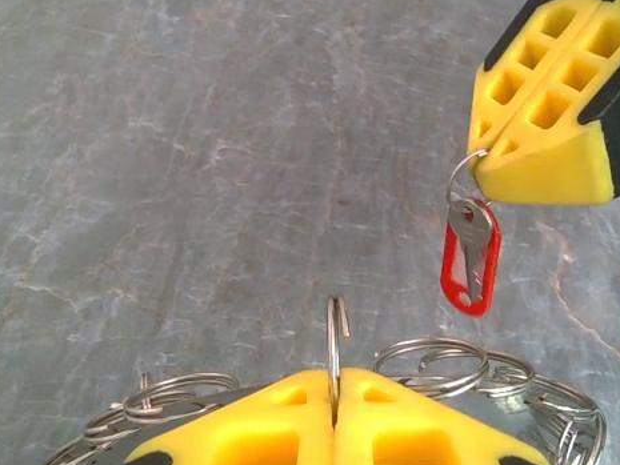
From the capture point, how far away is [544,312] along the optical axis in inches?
12.65

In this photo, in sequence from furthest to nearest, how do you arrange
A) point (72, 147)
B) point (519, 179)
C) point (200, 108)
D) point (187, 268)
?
point (200, 108)
point (72, 147)
point (187, 268)
point (519, 179)

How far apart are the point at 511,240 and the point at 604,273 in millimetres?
62

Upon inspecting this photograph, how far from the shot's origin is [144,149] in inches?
15.27

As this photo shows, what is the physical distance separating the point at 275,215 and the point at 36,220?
15.6 centimetres

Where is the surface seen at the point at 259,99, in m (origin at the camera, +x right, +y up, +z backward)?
(-0.041, 0.109, -0.426)

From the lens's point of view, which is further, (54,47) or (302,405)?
(54,47)

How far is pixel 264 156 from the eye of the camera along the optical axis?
0.39m

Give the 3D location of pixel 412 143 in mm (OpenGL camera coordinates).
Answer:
(80, 69, -402)

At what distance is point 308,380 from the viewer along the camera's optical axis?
8.7cm

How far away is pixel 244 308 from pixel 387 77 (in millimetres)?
246

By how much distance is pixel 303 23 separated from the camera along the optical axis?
492mm

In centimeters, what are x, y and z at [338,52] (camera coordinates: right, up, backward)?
(2.5, 16.3, -46.7)

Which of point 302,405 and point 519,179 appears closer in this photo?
point 302,405

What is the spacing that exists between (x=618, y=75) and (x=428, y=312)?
206mm

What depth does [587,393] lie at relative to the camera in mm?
292

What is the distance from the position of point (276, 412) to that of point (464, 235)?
0.12 metres

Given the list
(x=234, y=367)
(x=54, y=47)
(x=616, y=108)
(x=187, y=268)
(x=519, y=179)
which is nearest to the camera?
(x=616, y=108)

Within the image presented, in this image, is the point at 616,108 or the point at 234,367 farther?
the point at 234,367

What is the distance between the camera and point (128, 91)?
1.394 ft

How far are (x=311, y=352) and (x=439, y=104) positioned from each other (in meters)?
0.24

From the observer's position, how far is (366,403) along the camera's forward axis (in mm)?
80

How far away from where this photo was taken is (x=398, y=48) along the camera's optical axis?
47.4 cm
